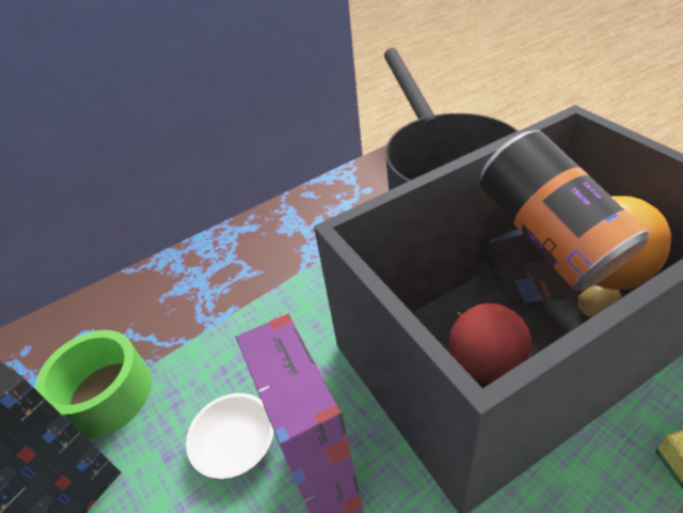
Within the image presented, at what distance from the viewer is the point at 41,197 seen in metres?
0.719

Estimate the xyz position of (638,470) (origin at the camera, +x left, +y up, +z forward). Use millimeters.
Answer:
(-244, -175, 405)

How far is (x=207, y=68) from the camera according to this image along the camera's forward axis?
2.468ft

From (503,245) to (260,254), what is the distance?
0.301 meters

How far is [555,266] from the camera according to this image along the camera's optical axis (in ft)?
1.259

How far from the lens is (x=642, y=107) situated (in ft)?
7.573

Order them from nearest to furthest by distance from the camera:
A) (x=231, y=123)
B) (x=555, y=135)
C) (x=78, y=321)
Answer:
(x=555, y=135)
(x=78, y=321)
(x=231, y=123)

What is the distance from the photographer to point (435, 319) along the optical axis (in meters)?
0.533

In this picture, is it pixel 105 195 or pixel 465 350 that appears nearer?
pixel 465 350

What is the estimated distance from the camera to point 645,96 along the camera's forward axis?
2372 mm

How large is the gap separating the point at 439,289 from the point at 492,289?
6.3 cm

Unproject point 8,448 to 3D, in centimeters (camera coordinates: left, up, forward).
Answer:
(23.3, -13.4, 34.5)

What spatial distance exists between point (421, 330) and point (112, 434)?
340 mm

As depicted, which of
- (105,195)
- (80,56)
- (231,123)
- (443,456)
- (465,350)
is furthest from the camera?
(231,123)

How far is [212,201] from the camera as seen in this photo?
34.95 inches

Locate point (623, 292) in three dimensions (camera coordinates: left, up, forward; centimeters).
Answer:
(-30.2, -3.8, 53.0)

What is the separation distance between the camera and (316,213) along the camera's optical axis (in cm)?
68.8

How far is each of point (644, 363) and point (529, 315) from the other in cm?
12.5

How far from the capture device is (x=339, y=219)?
40.8cm

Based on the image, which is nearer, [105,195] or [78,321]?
[78,321]

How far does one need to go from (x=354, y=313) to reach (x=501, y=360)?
13.4 centimetres

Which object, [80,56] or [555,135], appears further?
[80,56]

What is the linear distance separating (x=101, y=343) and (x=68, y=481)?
148mm
